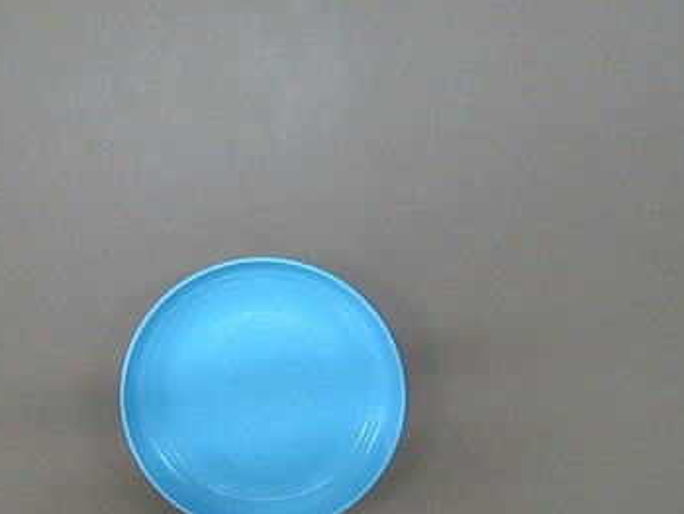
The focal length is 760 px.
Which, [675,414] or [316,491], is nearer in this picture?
[316,491]

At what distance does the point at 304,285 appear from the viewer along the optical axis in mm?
528

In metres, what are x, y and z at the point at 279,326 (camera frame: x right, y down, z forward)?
(-0.045, 0.049, 0.535)

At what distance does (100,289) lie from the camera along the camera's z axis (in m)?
0.524

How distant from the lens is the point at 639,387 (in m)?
0.571

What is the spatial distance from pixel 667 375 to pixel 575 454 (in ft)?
0.282

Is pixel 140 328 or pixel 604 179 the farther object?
pixel 604 179

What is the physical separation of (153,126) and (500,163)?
24.1cm

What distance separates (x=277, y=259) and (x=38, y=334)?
18.2 cm

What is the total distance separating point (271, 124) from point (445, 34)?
0.132 meters

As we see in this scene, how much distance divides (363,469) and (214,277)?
17.3cm

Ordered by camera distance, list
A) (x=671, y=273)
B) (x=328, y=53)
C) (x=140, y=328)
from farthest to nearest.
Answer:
(x=671, y=273)
(x=328, y=53)
(x=140, y=328)

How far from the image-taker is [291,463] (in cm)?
54.2

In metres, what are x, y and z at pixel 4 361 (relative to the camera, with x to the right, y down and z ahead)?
(-0.243, 0.075, 0.519)

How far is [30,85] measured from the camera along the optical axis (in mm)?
510

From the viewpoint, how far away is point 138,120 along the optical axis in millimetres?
520

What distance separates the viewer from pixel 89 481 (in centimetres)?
53.1

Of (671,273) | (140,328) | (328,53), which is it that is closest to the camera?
(140,328)

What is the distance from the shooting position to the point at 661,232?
1.855ft

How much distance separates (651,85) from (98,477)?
0.477 metres

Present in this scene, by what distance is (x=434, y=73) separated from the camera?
54.0 cm

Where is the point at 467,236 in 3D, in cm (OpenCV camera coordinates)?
(8.6, -1.3, 55.1)

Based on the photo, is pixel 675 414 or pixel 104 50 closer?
pixel 104 50
